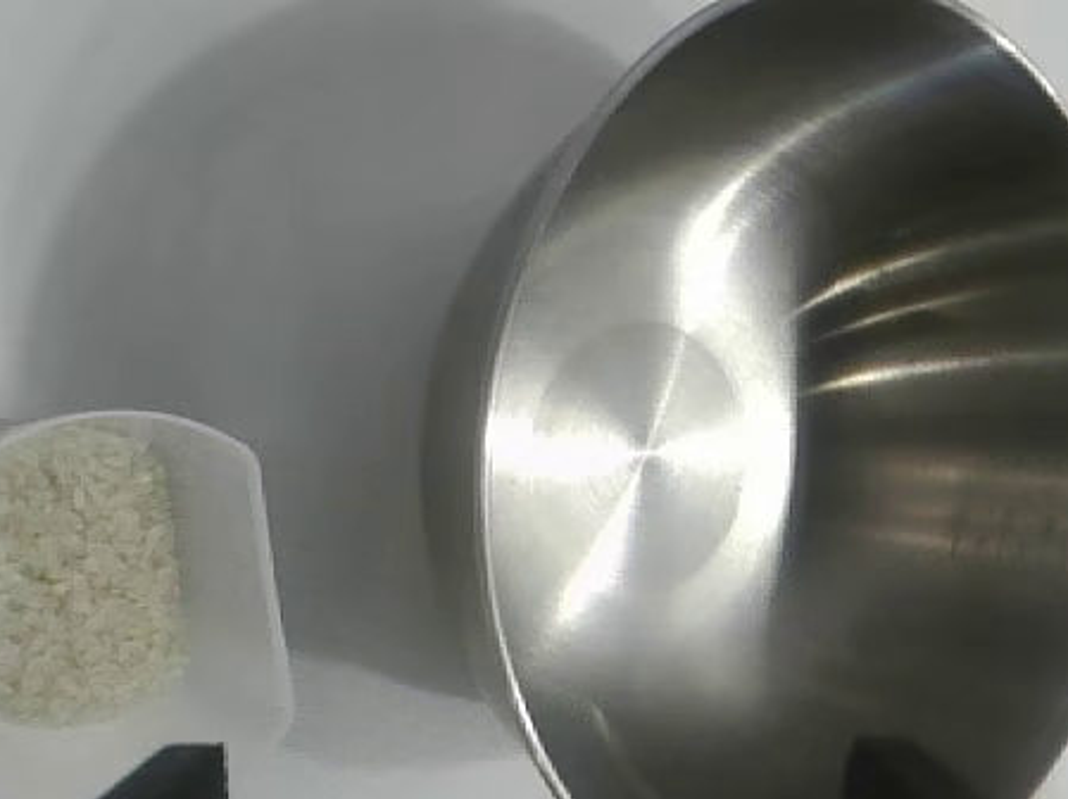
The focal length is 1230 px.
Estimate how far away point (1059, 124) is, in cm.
26.9
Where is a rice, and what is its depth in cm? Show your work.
Pixel: (39, 617)
Edges: (22, 439), (48, 724)
Apparent size = √((48 - 22)² + (724 - 439)²) = 286 px
Physical size ≈ 5.5 cm
Distance from the camera = focal length · physical size / apparent size = 1230 · 5.5 / 286 = 23.7 cm
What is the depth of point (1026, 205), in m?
0.293
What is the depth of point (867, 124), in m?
0.290
